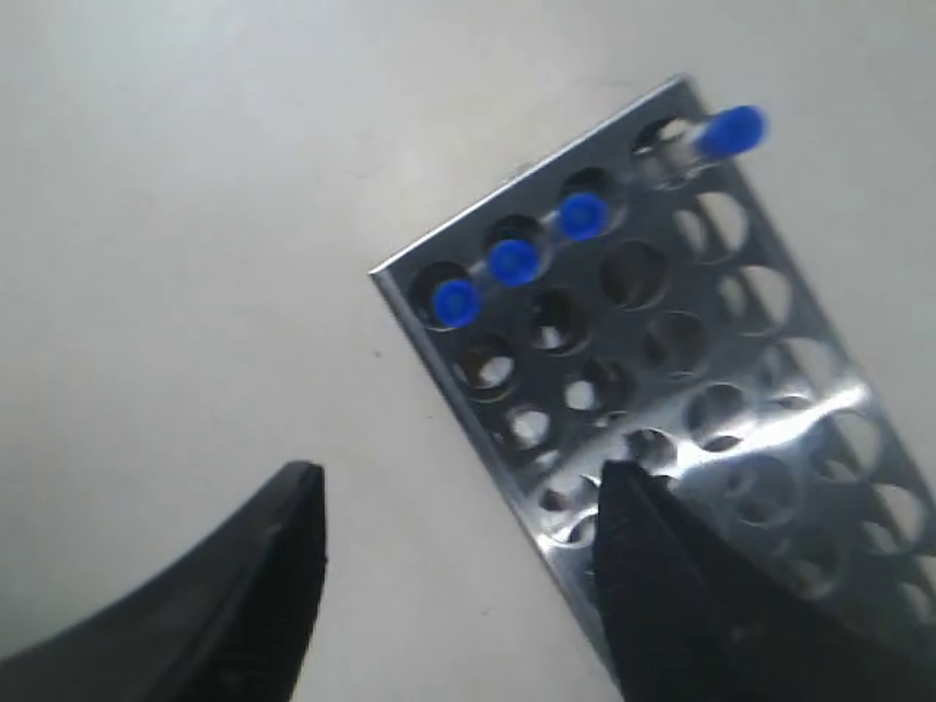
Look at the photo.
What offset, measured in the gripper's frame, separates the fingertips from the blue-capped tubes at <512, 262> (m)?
0.013 m right / 0.022 m up / 0.076 m forward
